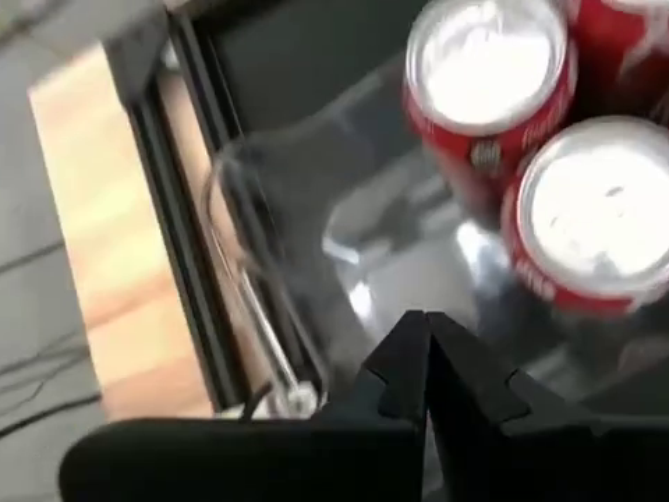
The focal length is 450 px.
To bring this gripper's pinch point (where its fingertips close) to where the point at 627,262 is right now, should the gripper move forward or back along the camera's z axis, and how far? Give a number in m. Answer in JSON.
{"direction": "forward", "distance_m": 0.023}

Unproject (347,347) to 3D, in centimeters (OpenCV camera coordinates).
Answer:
(0.9, 6.3, 29.3)

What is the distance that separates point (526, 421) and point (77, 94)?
1.498 feet

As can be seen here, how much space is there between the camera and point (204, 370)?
0.31 meters

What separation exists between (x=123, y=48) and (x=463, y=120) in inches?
12.88

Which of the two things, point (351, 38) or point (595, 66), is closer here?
point (595, 66)

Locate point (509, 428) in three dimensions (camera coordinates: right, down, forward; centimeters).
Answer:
(2.2, 2.2, 5.4)

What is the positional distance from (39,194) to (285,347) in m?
1.64

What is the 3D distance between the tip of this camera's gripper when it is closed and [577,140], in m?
0.09

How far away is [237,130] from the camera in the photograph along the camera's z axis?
0.34 meters

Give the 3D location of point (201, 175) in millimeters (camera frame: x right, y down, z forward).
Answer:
(-97, -56, 346)

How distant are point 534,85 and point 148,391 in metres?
0.32

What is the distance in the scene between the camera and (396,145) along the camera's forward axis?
30.3 cm

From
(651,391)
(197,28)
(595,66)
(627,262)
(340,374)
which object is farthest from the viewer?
(197,28)

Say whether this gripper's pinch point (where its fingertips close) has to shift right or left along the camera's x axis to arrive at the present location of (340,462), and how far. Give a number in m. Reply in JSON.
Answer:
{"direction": "left", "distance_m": 0.021}

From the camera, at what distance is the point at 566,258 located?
0.450 feet

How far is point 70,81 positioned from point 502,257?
39.2cm

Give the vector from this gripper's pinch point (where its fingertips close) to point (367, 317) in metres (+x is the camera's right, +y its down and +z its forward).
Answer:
(0.000, 0.023, 0.185)

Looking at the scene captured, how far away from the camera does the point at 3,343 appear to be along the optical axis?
157.1 centimetres

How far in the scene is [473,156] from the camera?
161 millimetres

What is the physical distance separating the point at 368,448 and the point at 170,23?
0.40m

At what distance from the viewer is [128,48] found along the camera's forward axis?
14.64 inches

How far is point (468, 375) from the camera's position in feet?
0.23

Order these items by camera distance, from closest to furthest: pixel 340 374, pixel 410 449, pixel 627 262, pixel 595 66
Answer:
pixel 410 449 < pixel 627 262 < pixel 595 66 < pixel 340 374

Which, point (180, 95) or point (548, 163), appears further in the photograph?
point (180, 95)

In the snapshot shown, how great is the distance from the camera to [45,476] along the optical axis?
4.643 feet

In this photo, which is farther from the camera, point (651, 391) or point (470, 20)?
point (651, 391)
